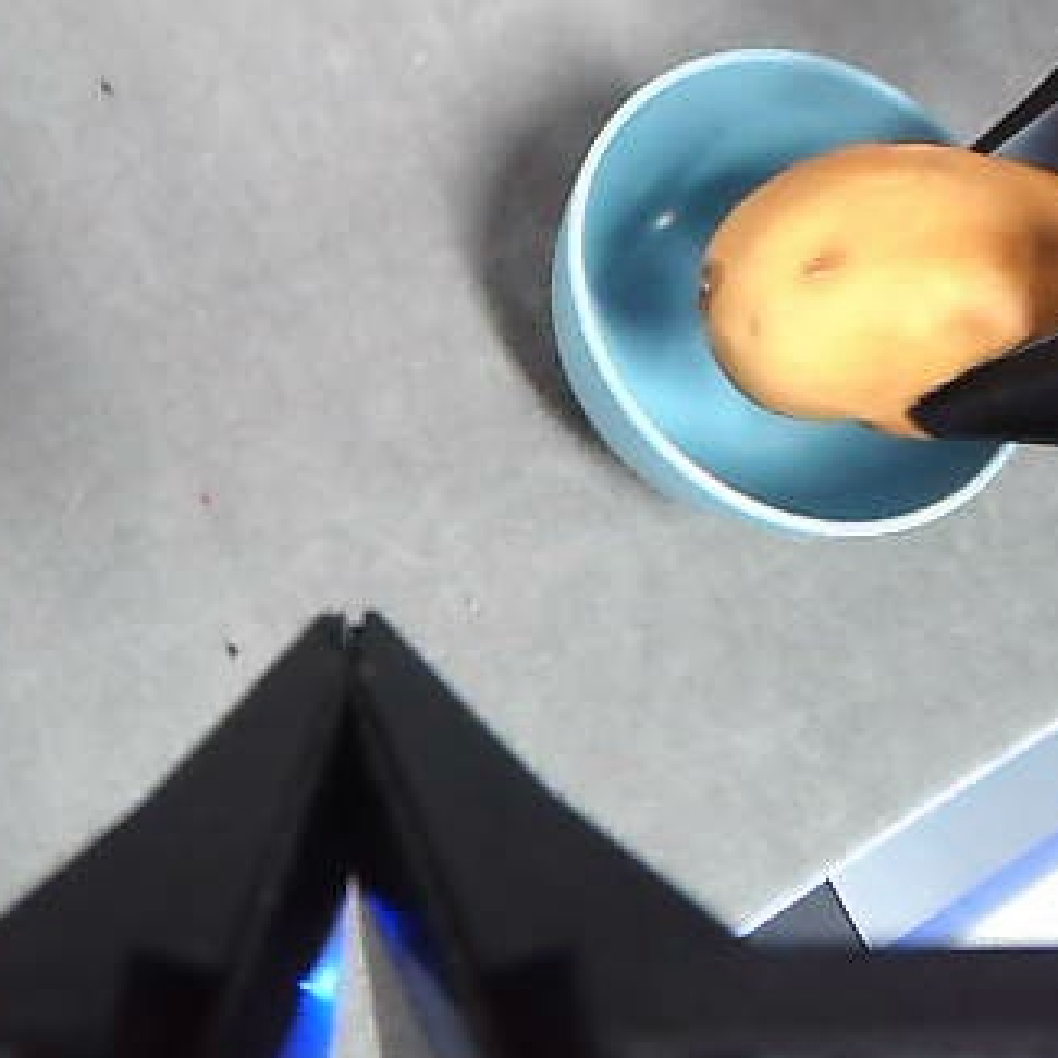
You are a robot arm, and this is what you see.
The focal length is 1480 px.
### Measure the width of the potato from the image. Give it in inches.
1.9 inches.

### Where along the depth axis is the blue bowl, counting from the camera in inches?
14.6 inches.

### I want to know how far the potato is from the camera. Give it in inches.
11.0 inches.

